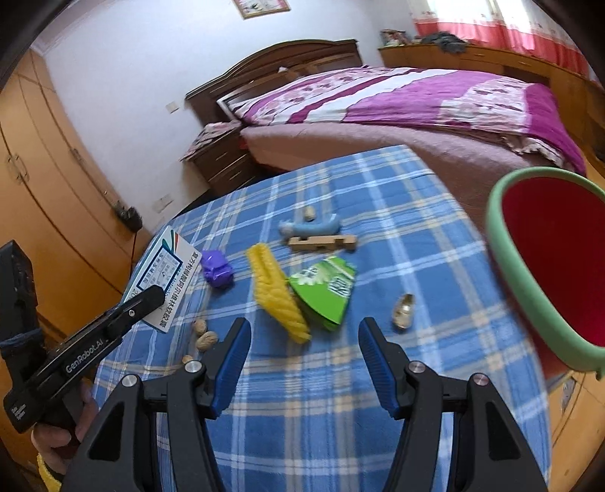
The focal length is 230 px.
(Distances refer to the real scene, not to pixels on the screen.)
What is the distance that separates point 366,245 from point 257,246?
10.8 centimetres

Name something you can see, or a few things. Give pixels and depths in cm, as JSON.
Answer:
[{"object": "green packet", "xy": [326, 289], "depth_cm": 18.5}, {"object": "nut shell", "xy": [404, 310], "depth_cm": 16.4}, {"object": "yellow brush", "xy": [278, 298], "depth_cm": 16.2}, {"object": "lone peanut", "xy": [309, 213], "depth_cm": 29.1}, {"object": "purple wrapper", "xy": [216, 268], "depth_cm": 25.3}]

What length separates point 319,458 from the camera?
4.64 inches

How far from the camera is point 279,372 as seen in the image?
0.174 meters

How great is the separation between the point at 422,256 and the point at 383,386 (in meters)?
0.155

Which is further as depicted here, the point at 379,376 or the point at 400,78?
the point at 400,78

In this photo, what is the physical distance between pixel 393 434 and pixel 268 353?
122 millimetres

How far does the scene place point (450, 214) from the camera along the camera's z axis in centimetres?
21.3

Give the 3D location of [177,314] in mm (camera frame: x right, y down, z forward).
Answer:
(-163, 66, 265)

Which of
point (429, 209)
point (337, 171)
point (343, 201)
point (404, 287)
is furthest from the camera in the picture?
point (337, 171)

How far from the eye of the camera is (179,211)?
5.983 ft

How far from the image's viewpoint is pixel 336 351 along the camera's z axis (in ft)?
0.559

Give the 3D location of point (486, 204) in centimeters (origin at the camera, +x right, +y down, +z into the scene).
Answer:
(50.6, -16.1, 48.1)

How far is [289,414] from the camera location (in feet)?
0.483

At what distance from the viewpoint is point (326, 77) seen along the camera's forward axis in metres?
1.644

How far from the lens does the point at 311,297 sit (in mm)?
176

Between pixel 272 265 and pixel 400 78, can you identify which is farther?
pixel 400 78

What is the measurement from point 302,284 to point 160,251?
132 millimetres
